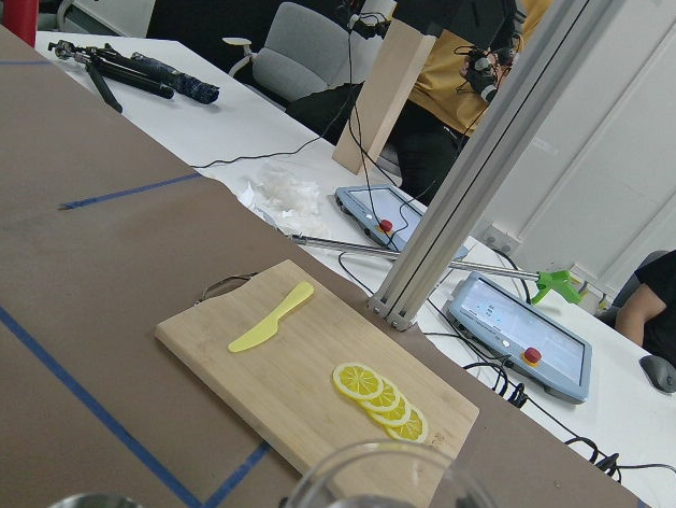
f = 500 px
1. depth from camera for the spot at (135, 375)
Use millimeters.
492
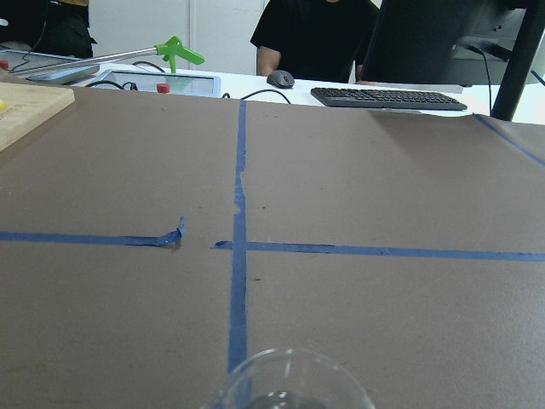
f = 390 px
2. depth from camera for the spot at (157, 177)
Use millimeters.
377
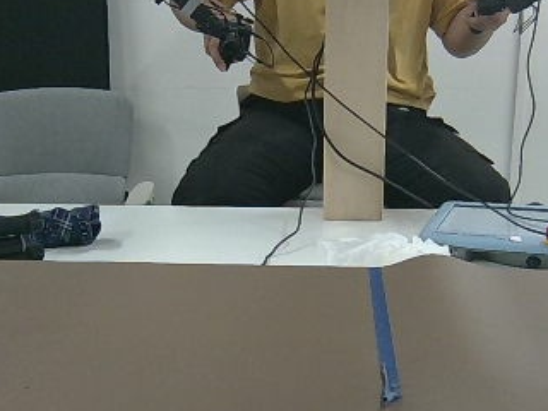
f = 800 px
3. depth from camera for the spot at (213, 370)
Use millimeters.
453
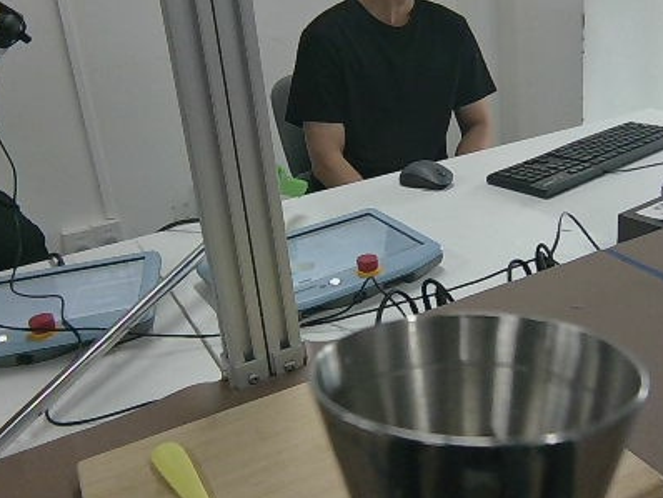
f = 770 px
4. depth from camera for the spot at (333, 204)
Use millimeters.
1374
